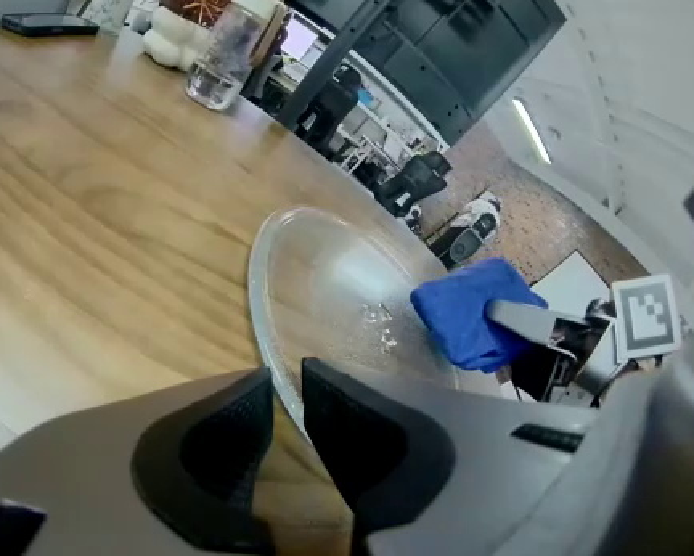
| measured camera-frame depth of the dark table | not in frame |
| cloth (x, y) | (473,312) |
